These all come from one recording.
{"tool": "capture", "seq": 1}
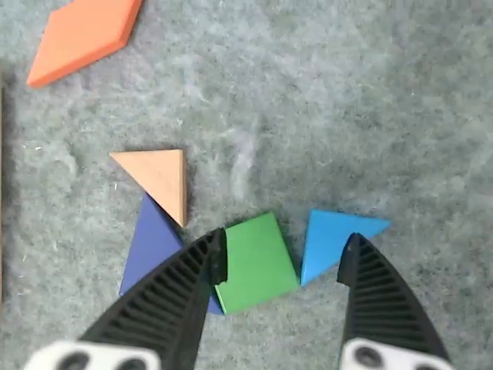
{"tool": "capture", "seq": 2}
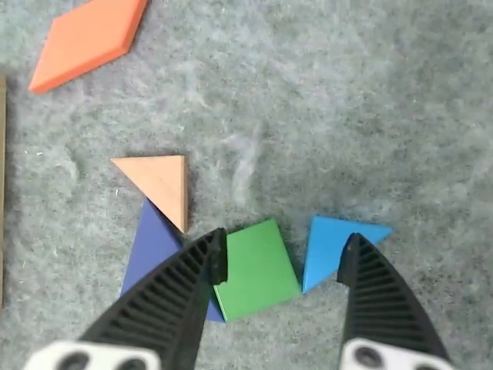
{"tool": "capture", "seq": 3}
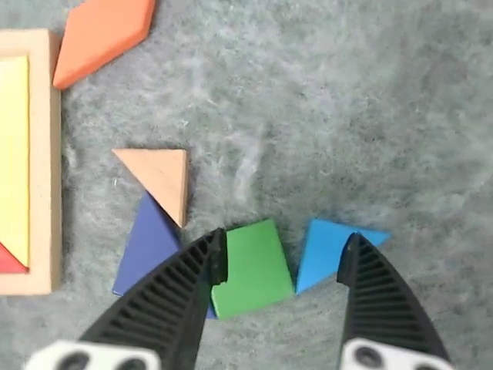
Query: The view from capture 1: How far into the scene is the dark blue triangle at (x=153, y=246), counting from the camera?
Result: 6.4 inches.
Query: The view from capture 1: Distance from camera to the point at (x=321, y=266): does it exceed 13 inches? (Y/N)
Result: N.
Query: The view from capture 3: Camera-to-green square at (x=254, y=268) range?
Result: 6.3 inches.
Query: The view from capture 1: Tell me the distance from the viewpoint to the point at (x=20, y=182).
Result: 7.0 inches.
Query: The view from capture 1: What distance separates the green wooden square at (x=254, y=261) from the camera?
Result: 6.3 inches.
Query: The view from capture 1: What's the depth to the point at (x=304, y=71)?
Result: 6.6 inches.
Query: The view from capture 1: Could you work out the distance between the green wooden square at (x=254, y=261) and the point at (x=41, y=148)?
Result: 4.7 inches.
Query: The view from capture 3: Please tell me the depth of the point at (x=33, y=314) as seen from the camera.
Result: 6.7 inches.
